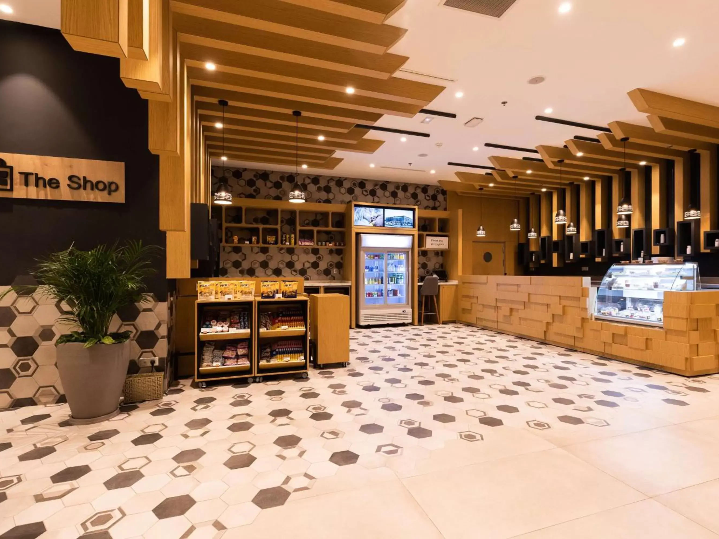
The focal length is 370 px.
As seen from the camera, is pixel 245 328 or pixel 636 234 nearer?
pixel 245 328

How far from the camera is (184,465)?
2385 mm

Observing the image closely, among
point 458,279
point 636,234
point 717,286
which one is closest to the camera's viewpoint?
point 717,286

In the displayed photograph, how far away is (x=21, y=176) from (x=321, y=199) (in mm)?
5942

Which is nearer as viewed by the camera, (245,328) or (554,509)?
(554,509)

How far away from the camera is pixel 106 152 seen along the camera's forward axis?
3660 mm

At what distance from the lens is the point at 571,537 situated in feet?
5.48

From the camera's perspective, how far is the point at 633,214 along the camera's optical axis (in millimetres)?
7436

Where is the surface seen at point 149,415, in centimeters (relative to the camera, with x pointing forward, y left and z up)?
(324, 180, -125)

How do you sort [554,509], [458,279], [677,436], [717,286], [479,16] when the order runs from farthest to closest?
[458,279] → [717,286] → [479,16] → [677,436] → [554,509]

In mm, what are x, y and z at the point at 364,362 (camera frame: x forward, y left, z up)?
(5105, -76, -1269)

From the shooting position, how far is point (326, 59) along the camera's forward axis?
3.74m

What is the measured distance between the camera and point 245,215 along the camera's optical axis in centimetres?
832

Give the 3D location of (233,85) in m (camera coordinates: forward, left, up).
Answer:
(4.22, 1.42, 2.06)

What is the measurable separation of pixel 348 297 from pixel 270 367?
1.22 meters

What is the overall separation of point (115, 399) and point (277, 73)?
350 centimetres

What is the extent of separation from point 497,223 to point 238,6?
892 centimetres

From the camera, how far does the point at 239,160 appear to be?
7.41m

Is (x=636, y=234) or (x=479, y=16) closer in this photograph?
(x=479, y=16)

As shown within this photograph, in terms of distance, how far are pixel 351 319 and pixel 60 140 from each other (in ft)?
19.1

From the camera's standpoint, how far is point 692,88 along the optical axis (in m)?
4.63

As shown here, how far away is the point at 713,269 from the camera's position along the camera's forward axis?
629cm

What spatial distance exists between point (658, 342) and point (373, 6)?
495 centimetres
